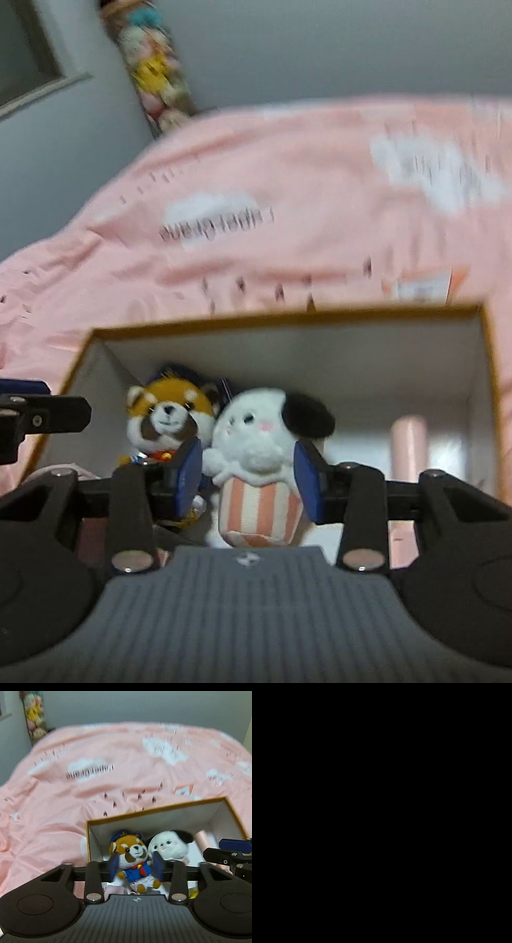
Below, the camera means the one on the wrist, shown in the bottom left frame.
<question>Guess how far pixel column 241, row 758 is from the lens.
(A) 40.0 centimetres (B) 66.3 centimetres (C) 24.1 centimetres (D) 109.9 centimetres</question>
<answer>B</answer>
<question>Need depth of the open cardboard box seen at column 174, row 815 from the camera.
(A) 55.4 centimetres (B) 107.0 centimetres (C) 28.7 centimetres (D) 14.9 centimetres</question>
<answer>C</answer>
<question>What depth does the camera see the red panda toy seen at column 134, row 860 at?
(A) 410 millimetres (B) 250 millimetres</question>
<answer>B</answer>
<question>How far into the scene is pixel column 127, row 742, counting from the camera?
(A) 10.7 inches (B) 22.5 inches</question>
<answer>B</answer>
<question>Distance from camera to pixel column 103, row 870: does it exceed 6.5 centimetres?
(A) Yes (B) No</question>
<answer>A</answer>
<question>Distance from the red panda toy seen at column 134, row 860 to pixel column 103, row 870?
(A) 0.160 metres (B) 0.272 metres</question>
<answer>A</answer>
